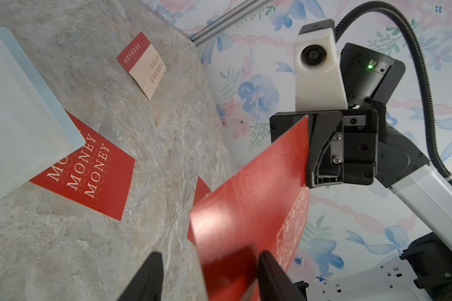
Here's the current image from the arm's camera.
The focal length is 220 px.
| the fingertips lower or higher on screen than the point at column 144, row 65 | lower |
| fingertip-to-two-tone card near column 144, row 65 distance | 42.9 centimeters |
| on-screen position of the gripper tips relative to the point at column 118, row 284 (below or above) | above |
